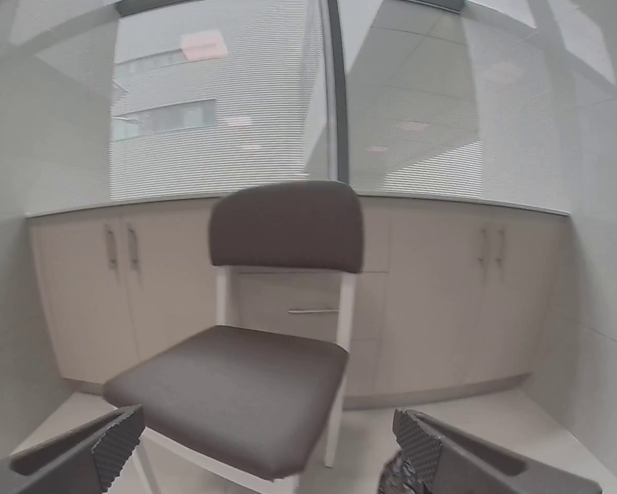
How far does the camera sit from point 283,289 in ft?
2.565

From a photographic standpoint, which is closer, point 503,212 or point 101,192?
point 503,212

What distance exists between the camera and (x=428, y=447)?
0.069 m

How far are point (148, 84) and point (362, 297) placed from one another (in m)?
1.327

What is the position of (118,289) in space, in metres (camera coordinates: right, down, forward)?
(-0.606, 0.124, 0.715)

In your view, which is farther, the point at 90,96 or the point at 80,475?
the point at 90,96

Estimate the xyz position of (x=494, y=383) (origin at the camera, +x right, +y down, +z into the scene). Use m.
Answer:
(0.836, 0.556, 0.972)

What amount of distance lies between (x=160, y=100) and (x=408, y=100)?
1.186 metres

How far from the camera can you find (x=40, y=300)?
66.9 centimetres

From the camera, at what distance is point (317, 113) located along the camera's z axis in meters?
1.190

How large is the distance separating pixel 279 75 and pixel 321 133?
1.087 feet

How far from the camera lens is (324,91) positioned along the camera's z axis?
117.5 cm

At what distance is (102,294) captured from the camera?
70.9 centimetres

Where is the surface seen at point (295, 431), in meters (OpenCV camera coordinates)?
(-0.010, 0.239, 0.301)

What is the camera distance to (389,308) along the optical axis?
0.825 meters

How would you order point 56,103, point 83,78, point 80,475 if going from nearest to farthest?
point 80,475, point 56,103, point 83,78

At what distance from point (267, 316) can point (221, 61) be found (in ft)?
3.730

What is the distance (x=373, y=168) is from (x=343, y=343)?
3.044 ft

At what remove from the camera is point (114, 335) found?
2.406 ft

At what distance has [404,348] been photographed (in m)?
0.850

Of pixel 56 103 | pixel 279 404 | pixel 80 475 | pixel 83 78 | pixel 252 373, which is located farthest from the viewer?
pixel 83 78

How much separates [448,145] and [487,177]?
0.957ft

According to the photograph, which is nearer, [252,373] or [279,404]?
[279,404]
